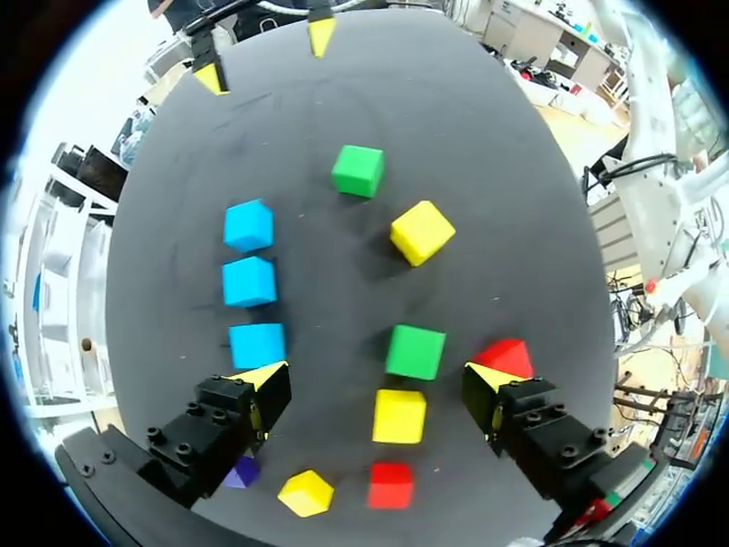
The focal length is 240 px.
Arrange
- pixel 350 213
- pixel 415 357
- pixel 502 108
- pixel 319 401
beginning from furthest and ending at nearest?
pixel 502 108
pixel 350 213
pixel 319 401
pixel 415 357

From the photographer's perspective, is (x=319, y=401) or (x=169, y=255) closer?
(x=319, y=401)

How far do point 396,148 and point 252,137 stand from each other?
0.166 meters

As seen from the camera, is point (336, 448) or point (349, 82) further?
point (349, 82)

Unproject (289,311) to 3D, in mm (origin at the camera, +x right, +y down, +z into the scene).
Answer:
(-67, 26, 178)

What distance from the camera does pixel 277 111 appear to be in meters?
0.219

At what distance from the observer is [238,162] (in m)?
0.207

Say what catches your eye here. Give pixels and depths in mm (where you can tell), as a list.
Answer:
- small purple cube (242, 474)
- yellow cube (399, 415): 134 mm
- red cube (505, 354): 137 mm
- green cube (415, 350): 141 mm

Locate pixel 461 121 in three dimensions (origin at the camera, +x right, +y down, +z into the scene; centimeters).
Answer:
(9.3, -16.9, 20.6)

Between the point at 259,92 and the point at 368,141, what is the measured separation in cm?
20.4

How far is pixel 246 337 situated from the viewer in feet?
0.475

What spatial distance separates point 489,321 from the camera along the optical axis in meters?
0.171

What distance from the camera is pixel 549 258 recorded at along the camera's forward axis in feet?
0.581

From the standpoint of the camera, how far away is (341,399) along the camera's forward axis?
16.5cm

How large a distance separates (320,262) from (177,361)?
18.8cm

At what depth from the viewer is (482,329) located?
0.170 metres

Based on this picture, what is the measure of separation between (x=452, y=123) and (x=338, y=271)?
193 millimetres

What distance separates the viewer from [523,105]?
0.213 meters
